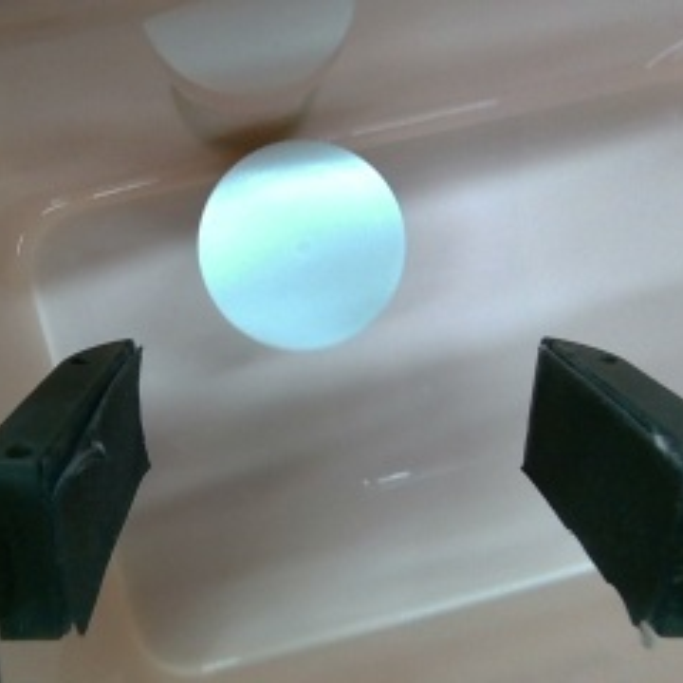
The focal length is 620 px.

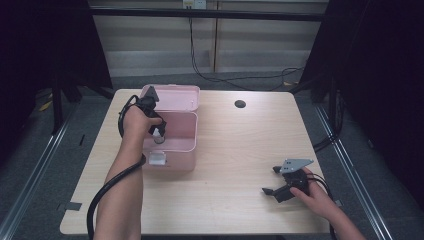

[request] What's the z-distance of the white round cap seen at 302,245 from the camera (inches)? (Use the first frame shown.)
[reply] ~5 inches
